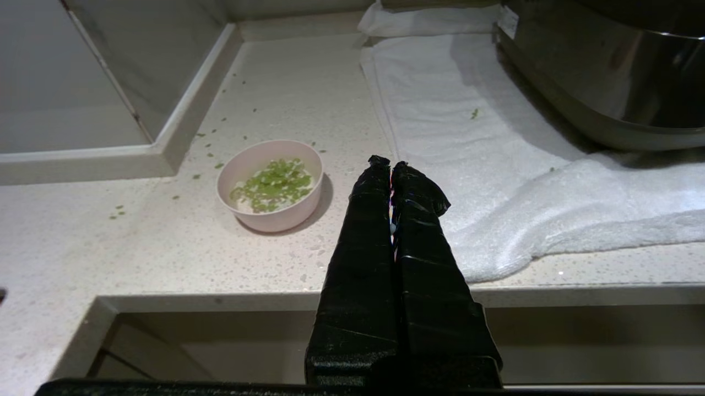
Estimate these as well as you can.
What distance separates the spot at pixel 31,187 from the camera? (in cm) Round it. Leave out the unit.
49
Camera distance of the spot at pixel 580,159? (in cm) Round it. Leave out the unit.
43
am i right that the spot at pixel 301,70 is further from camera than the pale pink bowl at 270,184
yes
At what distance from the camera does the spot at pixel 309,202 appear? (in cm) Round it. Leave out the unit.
39
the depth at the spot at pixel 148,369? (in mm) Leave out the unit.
464
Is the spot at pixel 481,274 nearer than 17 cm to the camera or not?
no
